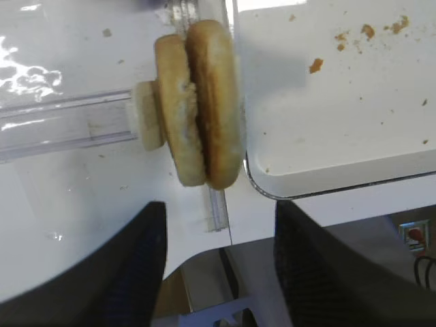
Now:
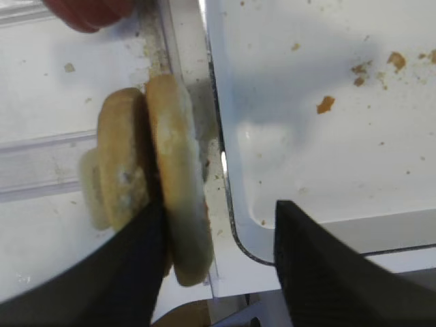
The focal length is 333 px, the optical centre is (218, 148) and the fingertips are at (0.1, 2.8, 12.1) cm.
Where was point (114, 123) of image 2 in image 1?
[172, 49]
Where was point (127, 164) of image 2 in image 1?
[184, 76]
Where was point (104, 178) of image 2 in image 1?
[166, 88]
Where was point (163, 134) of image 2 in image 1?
[213, 50]
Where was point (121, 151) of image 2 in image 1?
[180, 67]
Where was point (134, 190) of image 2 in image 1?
[189, 98]
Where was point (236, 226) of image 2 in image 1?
[249, 164]
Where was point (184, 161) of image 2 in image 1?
[230, 69]
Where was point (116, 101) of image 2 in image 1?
[167, 39]
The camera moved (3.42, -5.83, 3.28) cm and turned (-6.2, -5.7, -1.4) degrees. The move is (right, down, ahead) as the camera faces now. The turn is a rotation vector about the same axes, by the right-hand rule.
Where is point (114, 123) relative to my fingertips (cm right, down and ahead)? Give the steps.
Match in image 1: (172, 49)
Lens distortion: small
Without the rotation = (172, 49) rotated by (6.2, 5.7, 1.4) degrees = (207, 9)
Parallax in y = 9 - 123 = -114 px
Pixels from centre = 9 - 148 = -139 px
Depth = (focal length × move down - pixels from centre × move ahead) / parallax = (333 × (-5.83) - (-139) × 3.28) / (-114) = (-1941.39 - (-455.92)) / (-114) = -1485.47 / (-114) = 13.0 cm
Right of the camera = (x - centre x) × depth / focal length = (114 - 218) × 13.0 / 333 = -4.1 cm
Down from the camera = (y - centre y) × depth / focal length = (123 - 148) × 13.0 / 333 = -1.0 cm
From the fingertips = (right, down, depth) - fingertips = (-4.1, -1.0, 13.0) - (0.1, 2.8, 12.1) = (-4.2, -3.8, 0.9) cm
Between the fingers? no
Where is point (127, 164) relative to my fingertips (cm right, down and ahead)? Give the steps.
Match in image 1: (184, 76)
Lens distortion: small
Without the rotation = (184, 76) rotated by (6.2, 5.7, 1.4) degrees = (219, 37)
Parallax in y = 37 - 164 = -127 px
Pixels from centre = 37 - 148 = -111 px
Depth = (focal length × move down - pixels from centre × move ahead) / parallax = (333 × (-5.83) - (-111) × 3.28) / (-127) = (-1941.39 - (-364.08)) / (-127) = -1577.31 / (-127) = 12.4 cm
Right of the camera = (x - centre x) × depth / focal length = (127 - 218) × 12.4 / 333 = -3.4 cm
Down from the camera = (y - centre y) × depth / focal length = (164 - 148) × 12.4 / 333 = 0.6 cm
From the fingertips = (right, down, depth) - fingertips = (-3.4, 0.6, 12.4) - (0.1, 2.8, 12.1) = (-3.5, -2.2, 0.3) cm
Between the fingers? no
